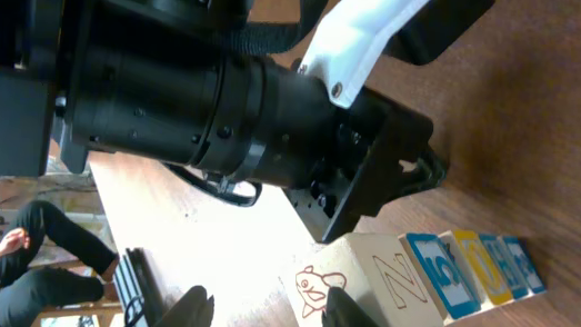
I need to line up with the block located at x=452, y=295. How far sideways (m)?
Measured sideways from the fingers, the position of the block located at x=452, y=295 is 0.060 metres right.
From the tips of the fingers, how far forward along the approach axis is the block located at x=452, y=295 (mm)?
Moving straight along its axis, the tool tip reaches the level of the block located at x=452, y=295 after 17 millimetres.
